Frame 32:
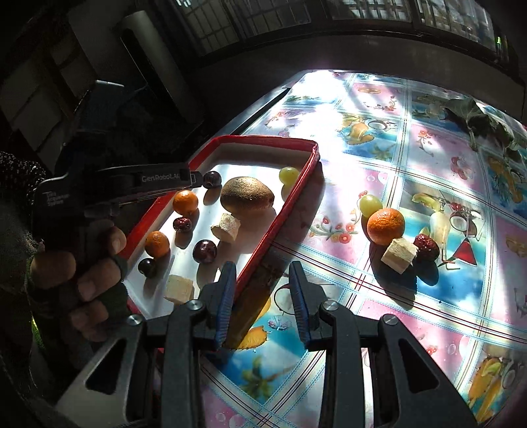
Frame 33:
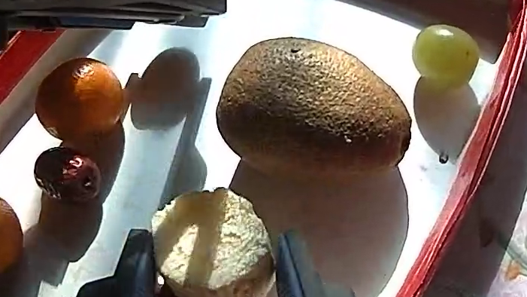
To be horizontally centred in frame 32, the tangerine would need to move left.
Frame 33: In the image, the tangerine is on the left.
